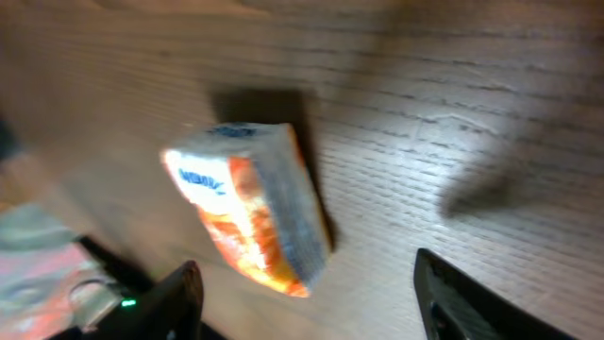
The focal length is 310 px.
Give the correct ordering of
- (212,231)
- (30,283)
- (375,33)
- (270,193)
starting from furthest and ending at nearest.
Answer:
(30,283) → (212,231) → (270,193) → (375,33)

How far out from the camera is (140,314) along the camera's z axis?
6.3 cm

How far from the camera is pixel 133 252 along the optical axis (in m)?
0.41

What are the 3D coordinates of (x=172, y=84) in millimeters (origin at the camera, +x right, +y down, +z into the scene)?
(-59, -39, 142)

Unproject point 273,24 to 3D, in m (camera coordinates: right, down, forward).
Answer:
(-0.008, -0.044, 0.094)

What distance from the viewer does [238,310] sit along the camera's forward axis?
285 millimetres

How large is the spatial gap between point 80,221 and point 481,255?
600 millimetres

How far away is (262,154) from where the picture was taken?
0.329 ft

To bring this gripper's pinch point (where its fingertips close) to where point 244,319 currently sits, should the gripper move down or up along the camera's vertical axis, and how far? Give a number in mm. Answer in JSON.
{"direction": "down", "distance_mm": 110}

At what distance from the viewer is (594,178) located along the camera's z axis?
0.228 ft

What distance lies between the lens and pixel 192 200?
0.399 ft

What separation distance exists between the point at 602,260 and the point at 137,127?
214 mm

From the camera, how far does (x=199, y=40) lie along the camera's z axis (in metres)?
0.12

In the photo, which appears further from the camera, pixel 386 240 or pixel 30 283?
pixel 30 283

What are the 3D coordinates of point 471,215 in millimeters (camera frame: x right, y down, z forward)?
(52, 14, 93)

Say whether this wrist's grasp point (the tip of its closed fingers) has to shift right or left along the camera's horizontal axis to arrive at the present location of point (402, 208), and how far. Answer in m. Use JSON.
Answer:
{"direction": "right", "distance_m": 0.036}

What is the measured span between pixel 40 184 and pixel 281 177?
62.2 centimetres

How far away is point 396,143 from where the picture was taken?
0.305 feet

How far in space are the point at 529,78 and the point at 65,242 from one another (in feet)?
3.75

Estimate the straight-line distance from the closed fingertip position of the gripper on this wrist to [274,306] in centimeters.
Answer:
15.1

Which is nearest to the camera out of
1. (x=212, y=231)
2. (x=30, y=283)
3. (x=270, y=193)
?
(x=270, y=193)

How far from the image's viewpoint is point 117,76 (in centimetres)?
16.6

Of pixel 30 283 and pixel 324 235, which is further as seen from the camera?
pixel 30 283

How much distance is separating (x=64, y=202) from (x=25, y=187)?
284mm

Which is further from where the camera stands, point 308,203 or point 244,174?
point 308,203

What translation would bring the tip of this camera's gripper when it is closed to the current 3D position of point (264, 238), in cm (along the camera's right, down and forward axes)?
(-1.2, -1.0, 1.4)

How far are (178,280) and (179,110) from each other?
9.6cm
